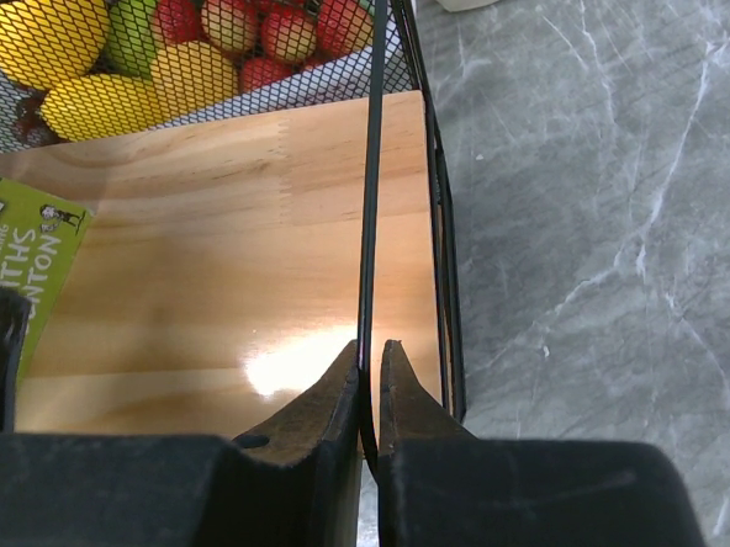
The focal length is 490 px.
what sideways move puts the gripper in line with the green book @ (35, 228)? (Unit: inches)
6.0 inches left
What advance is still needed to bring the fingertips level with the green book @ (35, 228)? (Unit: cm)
around 7.5 centimeters
